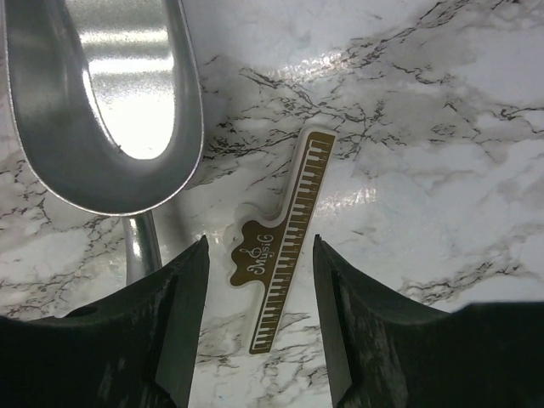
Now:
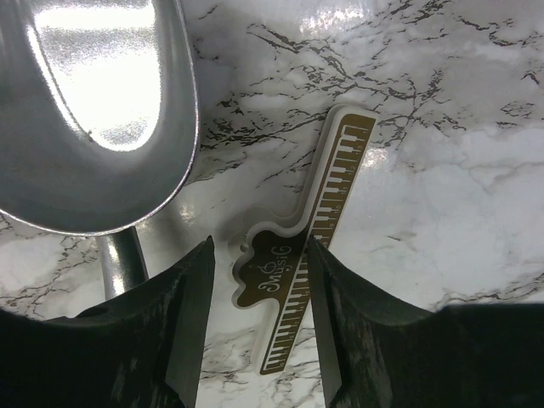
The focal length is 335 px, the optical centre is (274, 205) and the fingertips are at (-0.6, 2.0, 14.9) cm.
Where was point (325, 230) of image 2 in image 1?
[301, 224]
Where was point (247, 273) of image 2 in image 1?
[238, 256]
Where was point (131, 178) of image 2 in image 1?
[150, 179]
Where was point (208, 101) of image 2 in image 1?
[210, 123]
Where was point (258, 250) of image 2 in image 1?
[246, 236]
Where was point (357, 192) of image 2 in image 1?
[325, 193]
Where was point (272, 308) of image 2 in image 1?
[259, 289]
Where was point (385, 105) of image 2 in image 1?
[343, 126]
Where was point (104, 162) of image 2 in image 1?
[129, 167]
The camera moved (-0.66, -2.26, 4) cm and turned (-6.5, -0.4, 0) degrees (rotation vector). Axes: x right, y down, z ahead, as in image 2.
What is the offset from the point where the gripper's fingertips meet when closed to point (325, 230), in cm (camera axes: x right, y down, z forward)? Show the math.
Match in image 1: (301, 224)
Lens distortion: small
With the camera's turn undone = (301, 224) rotated by (6.5, 0.4, 0) degrees = (303, 186)
Disparity in y = 186 - 230 = -44 px
Pixels from centre = 186 - 205 = -19 px
Depth = (focal length × move down - pixels from centre × move ahead) / disparity = (335 × (-2.26) - (-19) × 4) / (-44) = (-757.1 - (-76)) / (-44) = -681.1 / (-44) = 15.5 cm
Right of the camera = (x - centre x) × depth / focal length = (325 - 274) × 15.5 / 335 = 2.4 cm
Down from the camera = (y - centre y) × depth / focal length = (230 - 205) × 15.5 / 335 = 1.2 cm
From the fingertips = (right, down, depth) - fingertips = (2.4, 1.2, 15.5) - (-0.6, 2.0, 14.9) = (3.0, -0.8, 0.6) cm
If I closed now, would that point be between the fingertips? maybe
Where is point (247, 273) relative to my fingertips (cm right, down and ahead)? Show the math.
Match in image 1: (238, 256)
Lens distortion: small
With the camera's turn undone = (238, 256) rotated by (6.5, 0.4, 0) degrees = (241, 218)
Disparity in y = 218 - 273 = -55 px
Pixels from centre = 218 - 205 = 13 px
Depth = (focal length × move down - pixels from centre × move ahead) / disparity = (335 × (-2.26) - 13 × 4) / (-55) = (-757.1 - 52) / (-55) = -809.1 / (-55) = 14.7 cm
Right of the camera = (x - centre x) × depth / focal length = (247 - 274) × 14.7 / 335 = -1.2 cm
Down from the camera = (y - centre y) × depth / focal length = (273 - 205) × 14.7 / 335 = 3.0 cm
From the fingertips = (right, down, depth) - fingertips = (-1.2, 3.0, 14.7) - (-0.6, 2.0, 14.9) = (-0.6, 1.0, -0.2) cm
If I closed now, would that point be between the fingertips? yes
